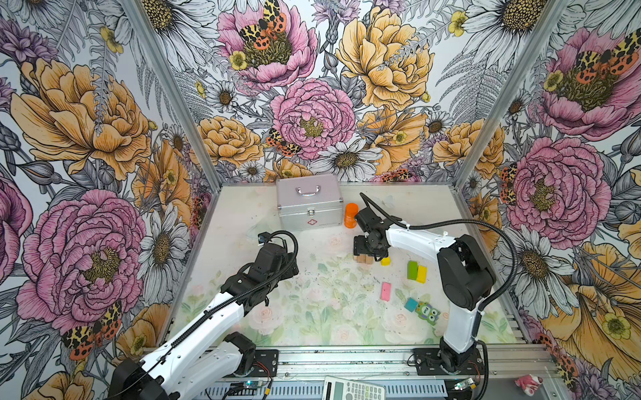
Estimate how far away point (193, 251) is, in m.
1.057
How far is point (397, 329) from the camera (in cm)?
81.8
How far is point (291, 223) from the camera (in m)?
1.018
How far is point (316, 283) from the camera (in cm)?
91.7
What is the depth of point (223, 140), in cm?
108.8
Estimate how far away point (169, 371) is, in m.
0.416
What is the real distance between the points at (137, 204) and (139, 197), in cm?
2.3
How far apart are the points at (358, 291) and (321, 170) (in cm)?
59.2
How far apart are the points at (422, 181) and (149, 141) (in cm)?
114.7
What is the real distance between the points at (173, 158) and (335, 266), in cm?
72.1
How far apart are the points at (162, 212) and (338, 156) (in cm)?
72.4
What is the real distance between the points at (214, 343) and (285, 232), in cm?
29.5
